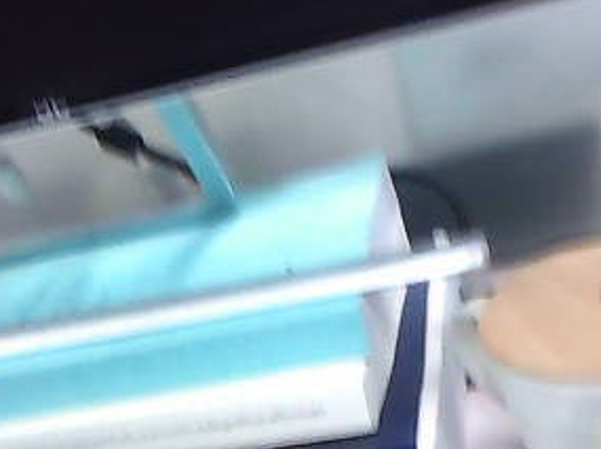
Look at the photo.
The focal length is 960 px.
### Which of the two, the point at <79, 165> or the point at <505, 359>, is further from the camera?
point at <79, 165>

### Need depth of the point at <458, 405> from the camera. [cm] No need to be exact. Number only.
44

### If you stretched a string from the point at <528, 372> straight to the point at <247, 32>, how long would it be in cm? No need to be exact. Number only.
18

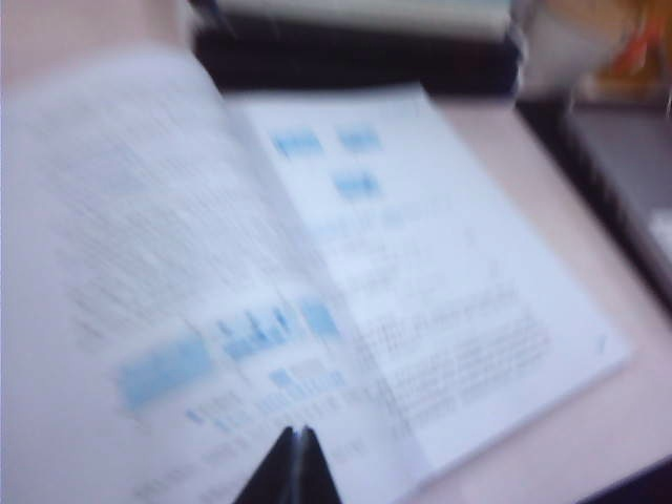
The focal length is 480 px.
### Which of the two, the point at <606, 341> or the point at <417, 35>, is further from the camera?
point at <417, 35>

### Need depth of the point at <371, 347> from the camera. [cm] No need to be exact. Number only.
24

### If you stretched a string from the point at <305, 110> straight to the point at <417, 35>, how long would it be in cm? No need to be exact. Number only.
13

